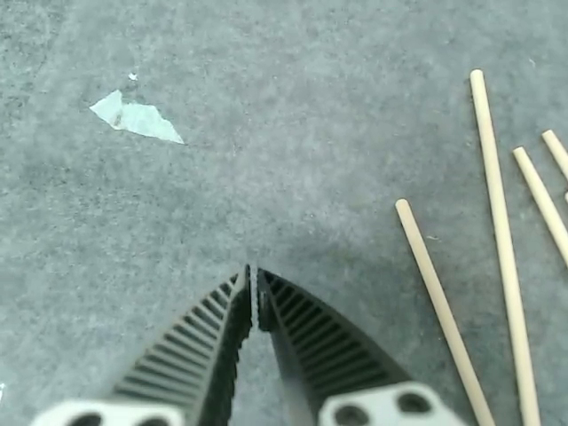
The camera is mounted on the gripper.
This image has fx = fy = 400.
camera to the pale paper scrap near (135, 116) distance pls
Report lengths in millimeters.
163 mm

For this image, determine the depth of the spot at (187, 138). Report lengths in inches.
6.4 in

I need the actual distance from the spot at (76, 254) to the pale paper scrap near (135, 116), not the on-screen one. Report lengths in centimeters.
5.8 cm

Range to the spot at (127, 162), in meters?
0.160 m

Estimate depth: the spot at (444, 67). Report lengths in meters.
0.173 m

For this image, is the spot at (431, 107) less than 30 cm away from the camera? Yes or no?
yes

